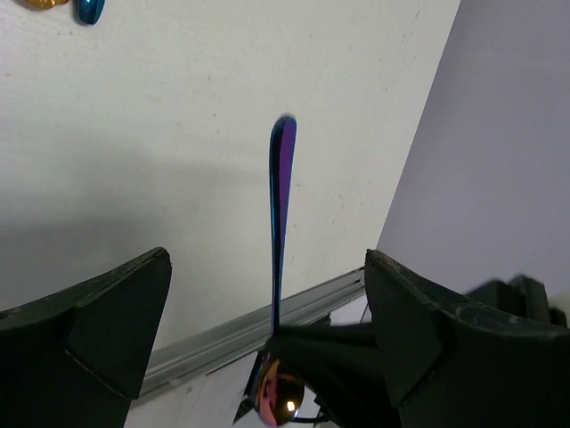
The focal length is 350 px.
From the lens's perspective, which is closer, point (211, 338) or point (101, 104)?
point (101, 104)

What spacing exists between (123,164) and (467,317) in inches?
8.24

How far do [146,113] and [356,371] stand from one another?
0.192 meters

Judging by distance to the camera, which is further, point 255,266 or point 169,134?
point 255,266

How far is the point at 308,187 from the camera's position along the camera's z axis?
0.410m

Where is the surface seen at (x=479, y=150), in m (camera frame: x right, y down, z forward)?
(0.370, -0.123, 0.638)

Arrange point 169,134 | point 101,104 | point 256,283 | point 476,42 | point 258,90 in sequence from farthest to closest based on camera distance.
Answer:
point 476,42 → point 256,283 → point 258,90 → point 169,134 → point 101,104

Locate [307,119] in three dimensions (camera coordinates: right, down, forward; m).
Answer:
(0.030, -0.100, 0.360)

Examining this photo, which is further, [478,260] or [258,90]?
[478,260]

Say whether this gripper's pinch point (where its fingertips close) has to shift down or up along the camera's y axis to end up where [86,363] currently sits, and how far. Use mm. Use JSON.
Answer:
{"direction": "down", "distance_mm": 20}

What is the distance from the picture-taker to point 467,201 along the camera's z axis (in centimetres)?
65.3

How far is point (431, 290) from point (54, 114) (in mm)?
195

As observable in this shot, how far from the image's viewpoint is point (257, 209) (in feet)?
1.142

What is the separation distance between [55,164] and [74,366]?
14.6 centimetres

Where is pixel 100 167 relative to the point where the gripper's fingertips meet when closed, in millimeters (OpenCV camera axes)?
(-102, -47, 60)

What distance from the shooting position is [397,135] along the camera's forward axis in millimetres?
569

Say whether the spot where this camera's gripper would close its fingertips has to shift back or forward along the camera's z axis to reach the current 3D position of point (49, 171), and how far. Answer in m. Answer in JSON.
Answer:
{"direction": "forward", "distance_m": 0.039}

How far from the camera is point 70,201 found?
20.4cm

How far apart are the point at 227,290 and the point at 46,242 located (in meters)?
0.187

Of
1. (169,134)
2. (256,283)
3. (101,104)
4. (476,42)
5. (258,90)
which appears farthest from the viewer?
(476,42)

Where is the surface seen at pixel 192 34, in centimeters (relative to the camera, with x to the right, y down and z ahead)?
(-5.6, -11.9, 22.6)

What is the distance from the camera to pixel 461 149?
65.4 cm

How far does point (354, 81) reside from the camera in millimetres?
407

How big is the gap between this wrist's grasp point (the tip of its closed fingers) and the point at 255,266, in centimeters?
23.7

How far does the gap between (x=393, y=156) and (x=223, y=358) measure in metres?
0.415

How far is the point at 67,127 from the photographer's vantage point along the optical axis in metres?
0.188

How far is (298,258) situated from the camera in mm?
456
